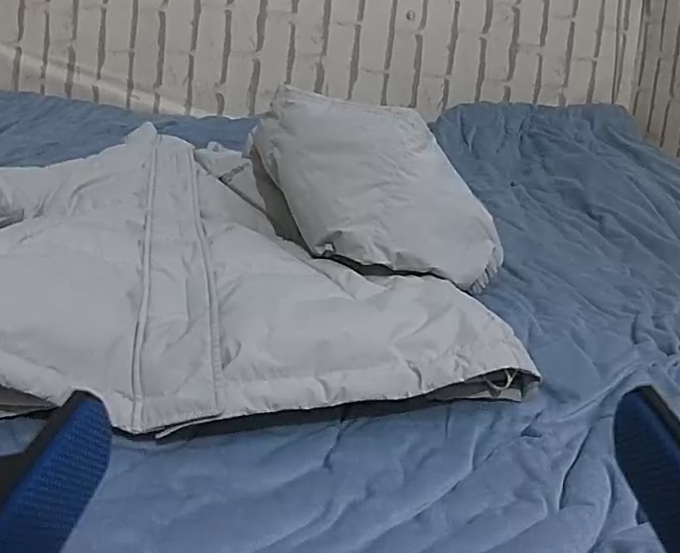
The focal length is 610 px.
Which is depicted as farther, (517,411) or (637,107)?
(637,107)

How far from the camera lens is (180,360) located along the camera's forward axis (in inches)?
17.65

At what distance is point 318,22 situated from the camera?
4.868 feet

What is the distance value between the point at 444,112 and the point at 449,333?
1.203 m

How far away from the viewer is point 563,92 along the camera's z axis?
1.585 m

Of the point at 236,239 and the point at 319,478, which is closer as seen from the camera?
the point at 319,478

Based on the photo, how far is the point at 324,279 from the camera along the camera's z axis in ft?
1.968

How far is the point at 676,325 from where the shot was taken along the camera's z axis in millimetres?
651

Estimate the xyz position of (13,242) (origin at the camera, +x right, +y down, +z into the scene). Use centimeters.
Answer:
(-28.5, -2.3, 48.4)

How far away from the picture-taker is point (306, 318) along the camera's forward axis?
504mm

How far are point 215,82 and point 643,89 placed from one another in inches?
46.04

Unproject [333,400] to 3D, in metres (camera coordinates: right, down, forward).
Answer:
(-0.005, 0.092, 0.453)

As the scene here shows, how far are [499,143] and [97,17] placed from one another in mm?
1086

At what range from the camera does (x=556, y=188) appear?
1142 millimetres

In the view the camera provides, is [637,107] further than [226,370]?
Yes

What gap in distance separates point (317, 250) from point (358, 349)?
0.202m

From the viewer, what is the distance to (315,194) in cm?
66.4

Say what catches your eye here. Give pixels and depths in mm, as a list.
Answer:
- blue quilted bedspread [457,552]: 348 mm
- pale grey padded jacket [199,294]: 537 mm
